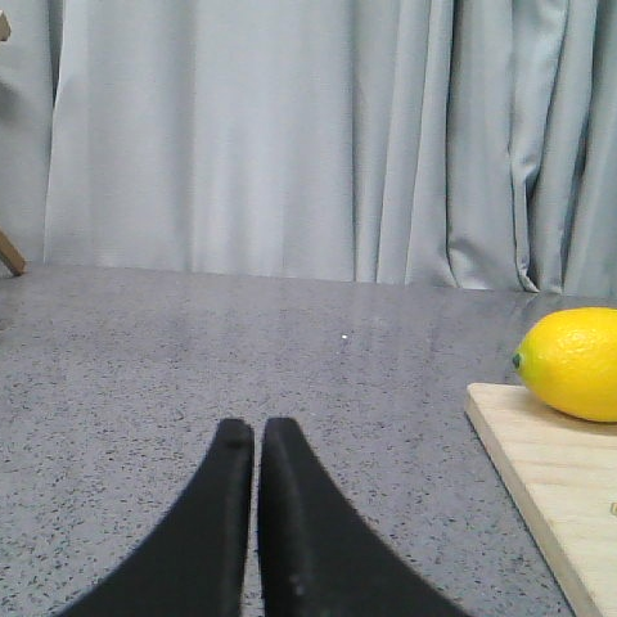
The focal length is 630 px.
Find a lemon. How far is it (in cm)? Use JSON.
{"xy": [594, 360], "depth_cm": 34.2}
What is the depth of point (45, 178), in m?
0.747
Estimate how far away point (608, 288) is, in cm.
73.8
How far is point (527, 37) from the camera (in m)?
0.653
